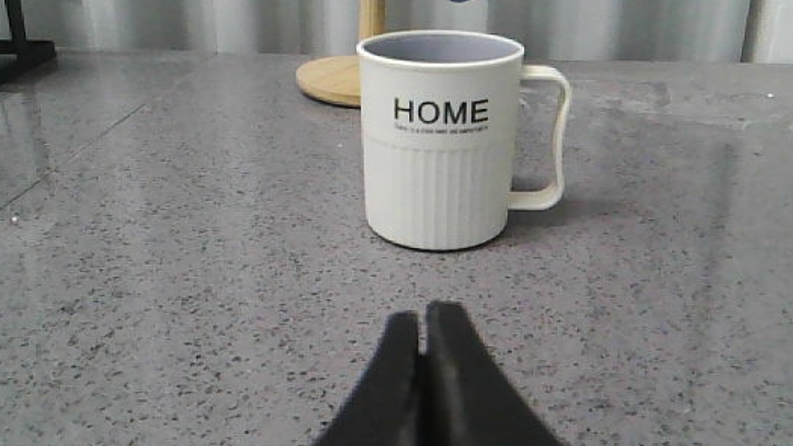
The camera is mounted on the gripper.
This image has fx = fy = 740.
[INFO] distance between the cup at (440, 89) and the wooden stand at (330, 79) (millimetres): 306
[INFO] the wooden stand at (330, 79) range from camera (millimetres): 633
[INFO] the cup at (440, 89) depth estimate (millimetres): 341
